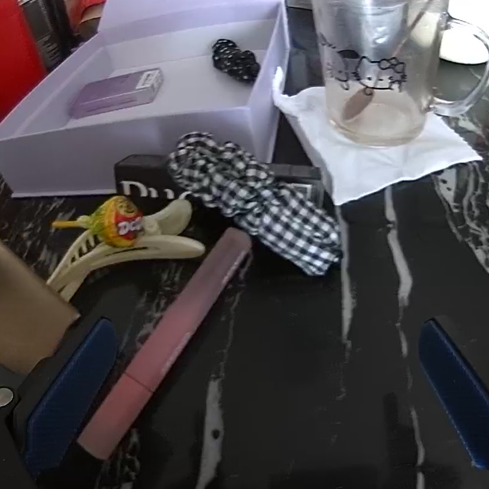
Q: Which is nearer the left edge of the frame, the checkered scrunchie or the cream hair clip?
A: the cream hair clip
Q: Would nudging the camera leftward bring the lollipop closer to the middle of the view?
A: yes
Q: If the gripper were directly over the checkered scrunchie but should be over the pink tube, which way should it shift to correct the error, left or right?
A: left
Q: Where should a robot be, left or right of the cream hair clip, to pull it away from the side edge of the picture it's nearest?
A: right
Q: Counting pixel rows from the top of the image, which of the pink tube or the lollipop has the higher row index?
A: the pink tube
